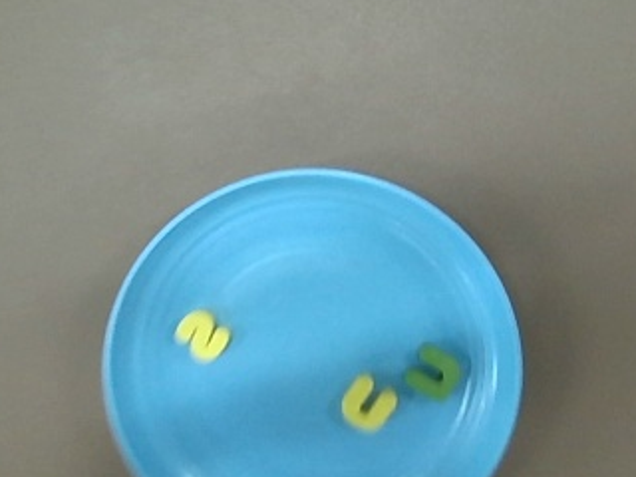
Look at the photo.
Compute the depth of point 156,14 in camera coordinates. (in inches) 14.4 inches.
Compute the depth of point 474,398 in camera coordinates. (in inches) 14.7 inches.
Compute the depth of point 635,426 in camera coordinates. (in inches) 15.4 inches.
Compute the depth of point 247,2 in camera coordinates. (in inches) 14.4 inches.
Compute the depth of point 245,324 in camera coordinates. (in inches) 14.8 inches.
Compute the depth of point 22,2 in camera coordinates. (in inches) 14.3 inches.
